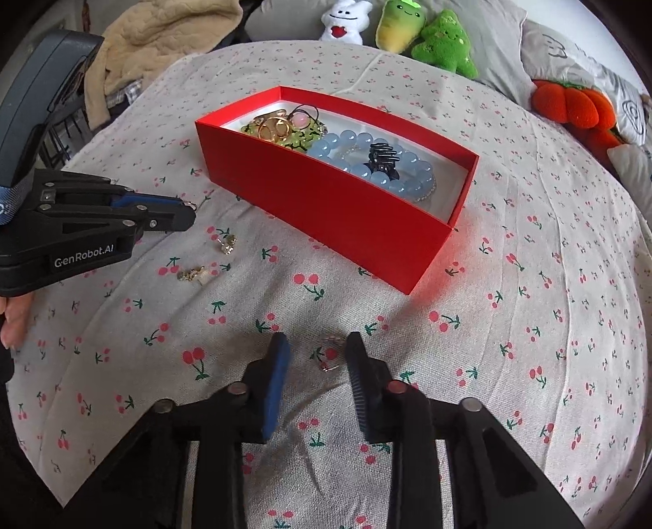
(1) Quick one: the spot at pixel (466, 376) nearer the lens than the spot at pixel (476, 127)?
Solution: Yes
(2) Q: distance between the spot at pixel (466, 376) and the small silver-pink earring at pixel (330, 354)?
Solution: 7.4 centimetres
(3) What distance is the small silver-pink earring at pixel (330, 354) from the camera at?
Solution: 11.9 centimetres
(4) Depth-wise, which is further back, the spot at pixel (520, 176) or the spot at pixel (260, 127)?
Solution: The spot at pixel (520, 176)
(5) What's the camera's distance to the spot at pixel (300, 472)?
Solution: 7.8 centimetres
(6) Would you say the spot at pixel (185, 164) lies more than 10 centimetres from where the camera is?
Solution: Yes
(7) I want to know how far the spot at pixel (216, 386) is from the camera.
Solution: 10.3 centimetres
